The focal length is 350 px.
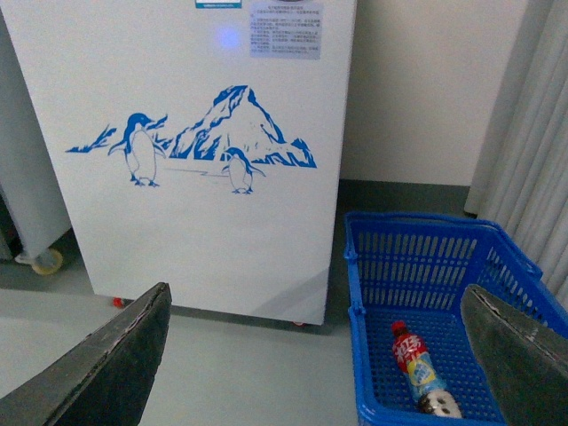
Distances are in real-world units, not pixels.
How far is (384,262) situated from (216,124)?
0.474 meters

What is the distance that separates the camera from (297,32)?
0.496 m

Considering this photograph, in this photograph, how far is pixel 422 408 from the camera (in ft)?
1.962

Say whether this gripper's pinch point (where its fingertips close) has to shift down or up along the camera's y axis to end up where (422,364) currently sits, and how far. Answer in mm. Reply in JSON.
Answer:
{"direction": "down", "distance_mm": 248}

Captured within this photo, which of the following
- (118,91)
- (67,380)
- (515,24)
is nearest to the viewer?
(67,380)

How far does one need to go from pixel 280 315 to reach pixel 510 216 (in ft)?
1.972

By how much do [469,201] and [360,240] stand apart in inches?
17.46

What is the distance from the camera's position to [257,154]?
0.594 m

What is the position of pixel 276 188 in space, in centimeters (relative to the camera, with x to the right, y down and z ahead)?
(-1.4, -5.0, 62.1)

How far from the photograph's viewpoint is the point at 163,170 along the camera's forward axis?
63.2 centimetres

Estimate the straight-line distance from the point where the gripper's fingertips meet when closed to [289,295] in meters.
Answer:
0.656

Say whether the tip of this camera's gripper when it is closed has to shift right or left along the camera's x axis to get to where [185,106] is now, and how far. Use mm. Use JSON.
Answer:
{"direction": "left", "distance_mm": 166}

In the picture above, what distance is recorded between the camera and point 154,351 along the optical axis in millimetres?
90

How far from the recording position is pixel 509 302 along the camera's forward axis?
664 millimetres

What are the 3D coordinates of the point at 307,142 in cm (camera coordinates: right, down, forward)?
(3.8, -12.1, 57.3)

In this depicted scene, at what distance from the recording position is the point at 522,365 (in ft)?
0.257

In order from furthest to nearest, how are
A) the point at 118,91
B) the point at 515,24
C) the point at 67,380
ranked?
the point at 515,24, the point at 118,91, the point at 67,380

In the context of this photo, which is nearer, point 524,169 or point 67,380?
point 67,380

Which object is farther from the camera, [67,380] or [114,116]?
[114,116]

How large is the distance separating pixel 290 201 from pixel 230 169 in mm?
119

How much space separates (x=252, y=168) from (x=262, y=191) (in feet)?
0.150

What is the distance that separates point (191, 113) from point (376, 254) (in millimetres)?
485

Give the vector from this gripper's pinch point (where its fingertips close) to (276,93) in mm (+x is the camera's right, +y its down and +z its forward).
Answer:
(-20, -212, 441)

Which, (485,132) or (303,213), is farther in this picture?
(485,132)

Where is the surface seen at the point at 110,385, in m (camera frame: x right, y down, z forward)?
(-0.036, 0.035, 0.072)

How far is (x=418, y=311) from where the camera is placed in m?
0.831

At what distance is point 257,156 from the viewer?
59.5 cm
